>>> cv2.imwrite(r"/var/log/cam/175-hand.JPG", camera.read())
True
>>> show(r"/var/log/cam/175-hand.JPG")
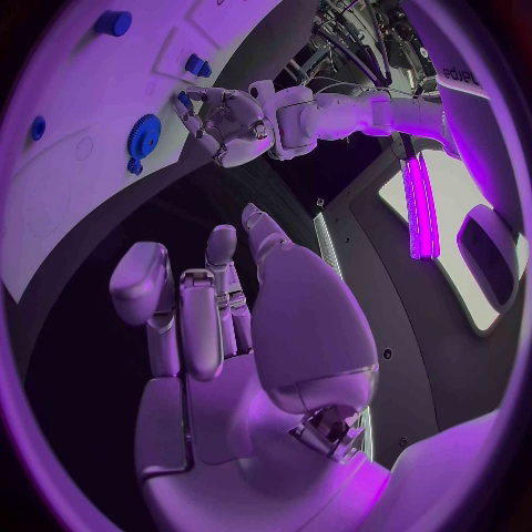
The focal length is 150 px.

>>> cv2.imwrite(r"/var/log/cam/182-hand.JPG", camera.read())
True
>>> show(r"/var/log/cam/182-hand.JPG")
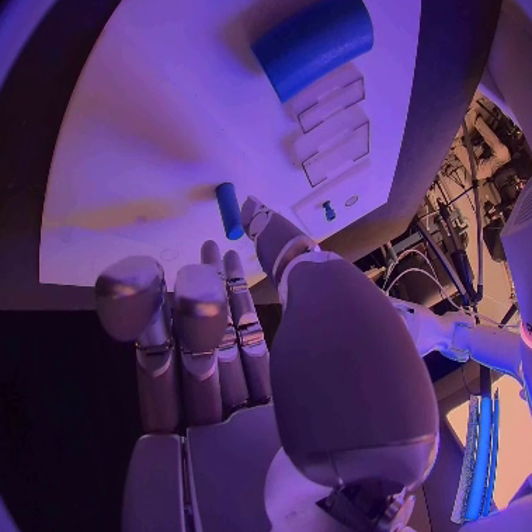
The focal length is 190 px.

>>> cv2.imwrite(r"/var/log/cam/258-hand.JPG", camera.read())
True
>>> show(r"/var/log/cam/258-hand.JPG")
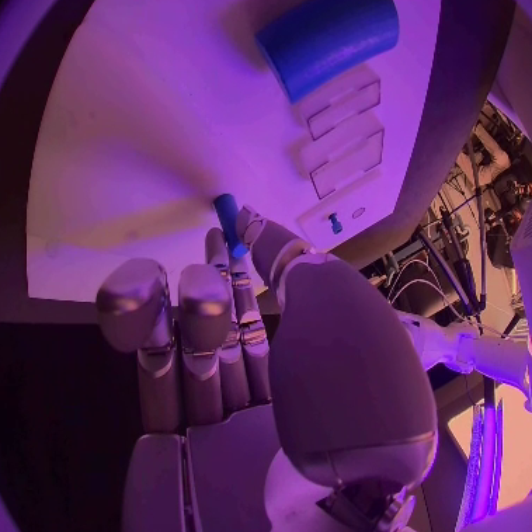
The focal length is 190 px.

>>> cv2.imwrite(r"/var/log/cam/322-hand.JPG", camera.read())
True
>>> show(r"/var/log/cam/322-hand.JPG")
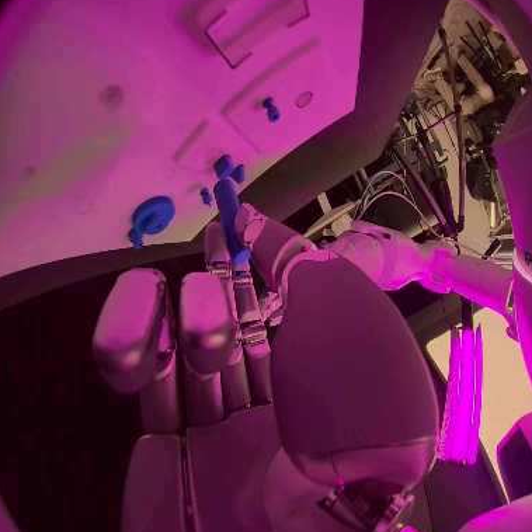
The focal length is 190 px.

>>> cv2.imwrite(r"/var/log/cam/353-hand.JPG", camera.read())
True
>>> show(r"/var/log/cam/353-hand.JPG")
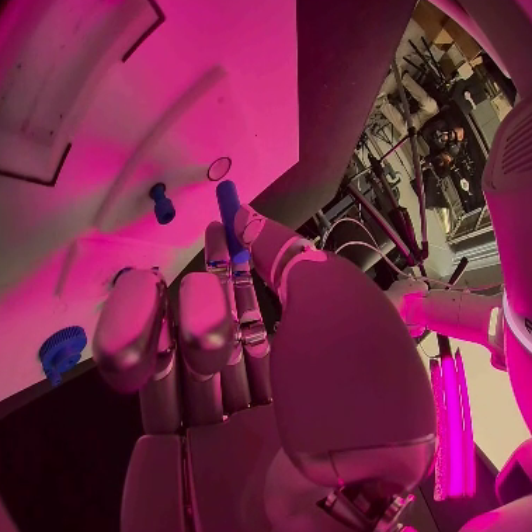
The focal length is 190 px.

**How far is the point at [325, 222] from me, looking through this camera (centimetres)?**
129

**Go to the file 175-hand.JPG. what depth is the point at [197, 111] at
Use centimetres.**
29

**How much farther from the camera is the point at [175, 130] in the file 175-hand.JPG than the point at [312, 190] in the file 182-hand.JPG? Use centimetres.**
5

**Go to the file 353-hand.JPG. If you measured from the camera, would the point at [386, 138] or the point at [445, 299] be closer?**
point at [445, 299]

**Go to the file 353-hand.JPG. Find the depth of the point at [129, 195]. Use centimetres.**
10

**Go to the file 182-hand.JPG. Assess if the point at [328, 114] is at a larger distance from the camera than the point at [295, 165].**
No.

